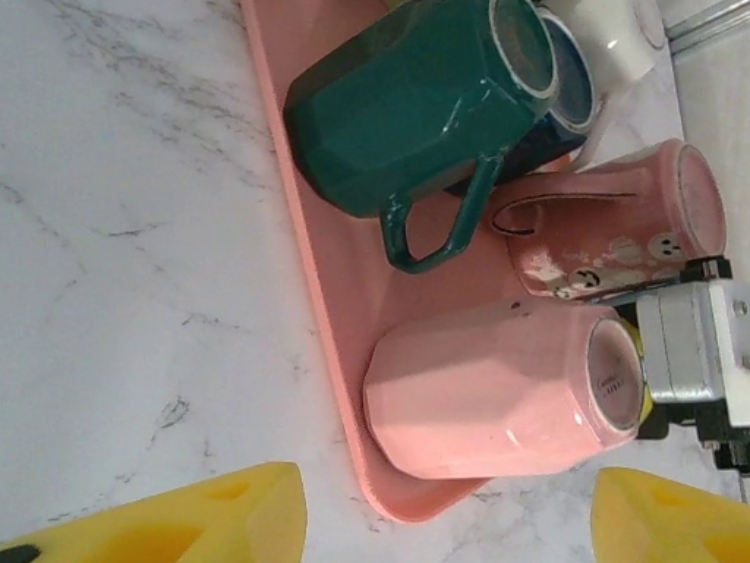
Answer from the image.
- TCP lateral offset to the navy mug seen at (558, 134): 0.055 m right.
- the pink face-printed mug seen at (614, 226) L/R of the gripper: Right.
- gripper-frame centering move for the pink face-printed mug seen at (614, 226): 0.095 m right, 0.049 m down.
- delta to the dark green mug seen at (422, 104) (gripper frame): 0.013 m left, 0.033 m up, 0.174 m forward.
